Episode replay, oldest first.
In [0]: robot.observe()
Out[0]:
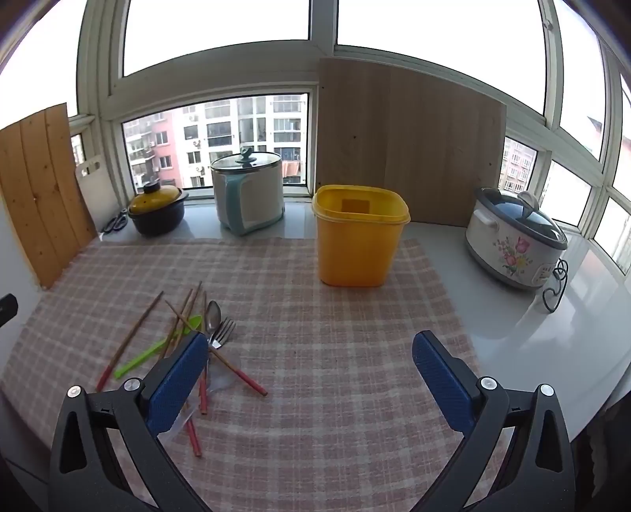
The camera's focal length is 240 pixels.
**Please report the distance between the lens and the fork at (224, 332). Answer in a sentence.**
By my estimate, the fork at (224, 332) is 0.324 m from the camera.

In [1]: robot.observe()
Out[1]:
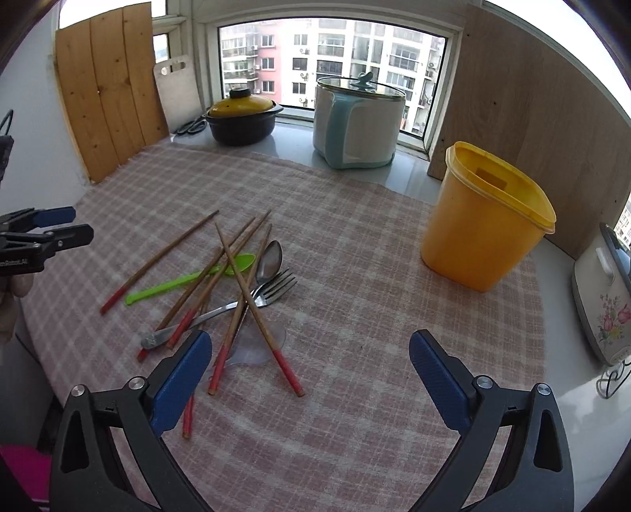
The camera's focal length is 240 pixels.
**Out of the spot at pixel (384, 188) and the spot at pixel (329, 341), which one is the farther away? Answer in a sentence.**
Between the spot at pixel (384, 188) and the spot at pixel (329, 341), the greater distance from the camera belongs to the spot at pixel (384, 188).

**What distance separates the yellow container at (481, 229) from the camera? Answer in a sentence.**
From the lens, the yellow container at (481, 229) is about 0.198 m away.

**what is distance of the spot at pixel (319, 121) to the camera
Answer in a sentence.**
The picture puts the spot at pixel (319, 121) at a depth of 0.396 m.

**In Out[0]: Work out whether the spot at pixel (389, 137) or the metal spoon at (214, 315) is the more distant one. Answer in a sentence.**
Ranking the spot at pixel (389, 137) and the metal spoon at (214, 315) by depth, the farther comes out as the spot at pixel (389, 137).

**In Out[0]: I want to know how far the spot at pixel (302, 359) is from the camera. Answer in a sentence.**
From where the picture was taken, the spot at pixel (302, 359) is about 0.301 m away.

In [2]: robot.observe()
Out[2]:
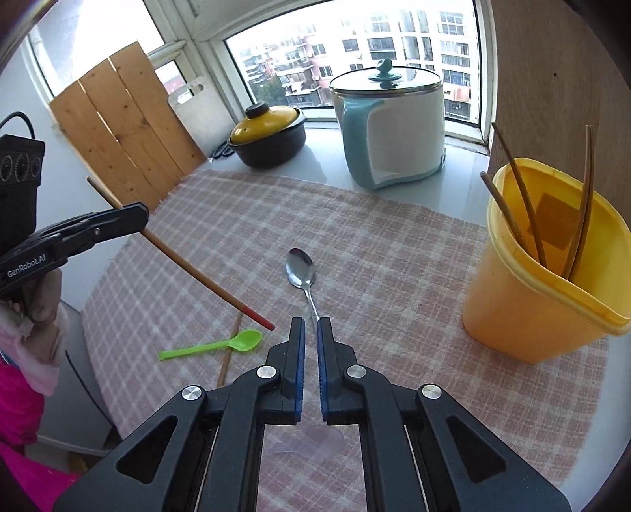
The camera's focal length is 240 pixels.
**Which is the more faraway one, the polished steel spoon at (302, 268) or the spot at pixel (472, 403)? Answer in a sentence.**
Measured from the camera, the farther of the polished steel spoon at (302, 268) and the spot at pixel (472, 403) is the polished steel spoon at (302, 268).

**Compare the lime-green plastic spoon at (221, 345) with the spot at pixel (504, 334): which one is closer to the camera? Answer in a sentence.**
Comparing the lime-green plastic spoon at (221, 345) with the spot at pixel (504, 334), the nearer to the camera is the spot at pixel (504, 334).

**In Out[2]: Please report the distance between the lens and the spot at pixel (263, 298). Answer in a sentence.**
Looking through the camera, the spot at pixel (263, 298) is about 0.291 m away.

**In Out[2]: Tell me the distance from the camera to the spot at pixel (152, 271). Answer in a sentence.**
The camera is separated from the spot at pixel (152, 271) by 0.395 m.

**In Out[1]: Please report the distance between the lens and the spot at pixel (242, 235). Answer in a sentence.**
Relative to the camera, the spot at pixel (242, 235) sits at a depth of 0.305 m.

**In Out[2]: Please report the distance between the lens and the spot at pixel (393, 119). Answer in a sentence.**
The z-distance from the camera to the spot at pixel (393, 119) is 0.245 m.

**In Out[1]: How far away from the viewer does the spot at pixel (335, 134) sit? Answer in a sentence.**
Along the camera's viewing axis, the spot at pixel (335, 134) is 0.336 m out.

